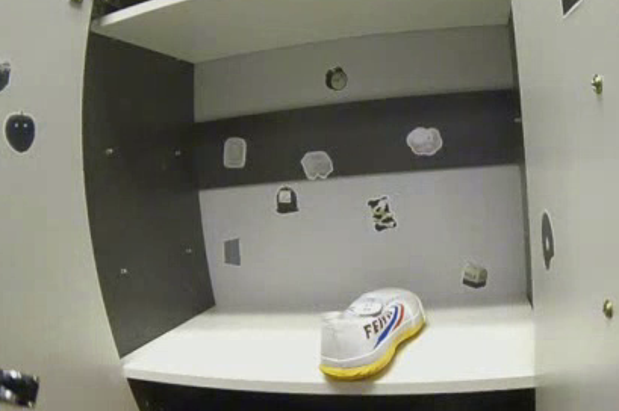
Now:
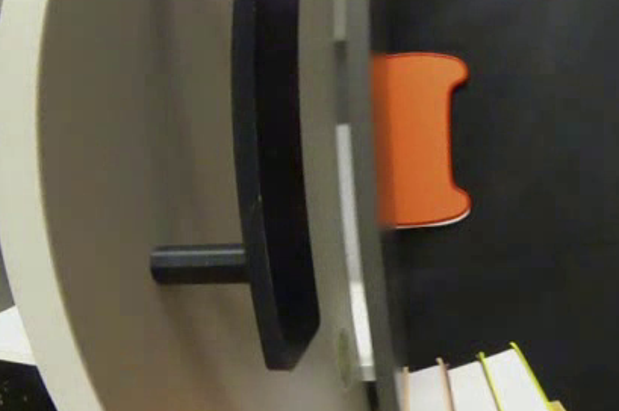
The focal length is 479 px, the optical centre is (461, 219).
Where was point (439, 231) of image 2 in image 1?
hidden
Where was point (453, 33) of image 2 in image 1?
hidden
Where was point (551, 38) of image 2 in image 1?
out of view
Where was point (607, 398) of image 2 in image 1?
out of view
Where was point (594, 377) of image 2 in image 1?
out of view
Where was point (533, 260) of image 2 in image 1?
out of view
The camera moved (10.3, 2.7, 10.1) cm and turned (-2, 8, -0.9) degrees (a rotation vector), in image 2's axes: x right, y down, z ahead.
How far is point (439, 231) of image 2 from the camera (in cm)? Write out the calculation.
Same point in image 1: hidden, so can't triangulate
Depth ≈ 71.8 cm
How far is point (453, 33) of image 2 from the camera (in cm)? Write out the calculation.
Same point in image 1: hidden, so can't triangulate
Depth ≈ 68.8 cm
